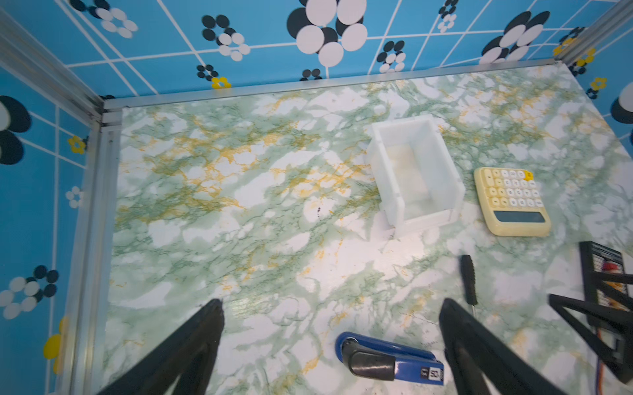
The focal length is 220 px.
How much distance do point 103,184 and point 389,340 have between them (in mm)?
543

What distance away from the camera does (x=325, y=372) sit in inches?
12.50

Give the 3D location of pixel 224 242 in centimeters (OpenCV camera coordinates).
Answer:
(-16.9, 9.0, 36.0)

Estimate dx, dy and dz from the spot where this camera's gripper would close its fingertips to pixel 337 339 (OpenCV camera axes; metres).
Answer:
(0.014, 0.167, 0.237)

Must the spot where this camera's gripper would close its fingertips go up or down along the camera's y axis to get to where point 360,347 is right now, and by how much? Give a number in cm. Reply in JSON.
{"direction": "down", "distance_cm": 15.1}

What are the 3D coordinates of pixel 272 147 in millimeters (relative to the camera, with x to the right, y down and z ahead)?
(-107, -65, 429)

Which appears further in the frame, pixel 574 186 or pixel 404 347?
pixel 574 186

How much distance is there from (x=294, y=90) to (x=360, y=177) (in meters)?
0.235

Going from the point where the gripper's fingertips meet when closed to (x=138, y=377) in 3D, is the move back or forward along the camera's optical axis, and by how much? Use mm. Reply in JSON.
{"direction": "back", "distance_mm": 35}

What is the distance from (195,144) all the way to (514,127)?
0.697m

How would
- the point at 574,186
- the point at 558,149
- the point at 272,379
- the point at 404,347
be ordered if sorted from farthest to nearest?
the point at 558,149
the point at 574,186
the point at 404,347
the point at 272,379

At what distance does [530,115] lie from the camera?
21.42 inches

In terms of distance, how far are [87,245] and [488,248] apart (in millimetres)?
697

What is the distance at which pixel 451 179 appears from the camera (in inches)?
14.85

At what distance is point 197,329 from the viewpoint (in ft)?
0.264

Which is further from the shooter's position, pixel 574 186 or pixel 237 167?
pixel 574 186

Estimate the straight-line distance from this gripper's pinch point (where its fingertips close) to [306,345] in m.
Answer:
0.291

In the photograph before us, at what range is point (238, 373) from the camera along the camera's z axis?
1.002 ft

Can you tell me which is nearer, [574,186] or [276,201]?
[276,201]

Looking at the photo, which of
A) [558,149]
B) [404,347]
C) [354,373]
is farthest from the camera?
[558,149]

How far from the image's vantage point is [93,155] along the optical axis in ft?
1.354

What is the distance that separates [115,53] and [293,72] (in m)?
0.306

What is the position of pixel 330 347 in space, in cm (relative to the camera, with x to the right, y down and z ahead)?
(0.3, 22.8, 32.9)

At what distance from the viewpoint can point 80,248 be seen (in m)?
0.366

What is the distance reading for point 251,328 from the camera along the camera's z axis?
32.5 cm

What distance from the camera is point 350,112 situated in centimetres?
48.1

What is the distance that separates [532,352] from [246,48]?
695mm
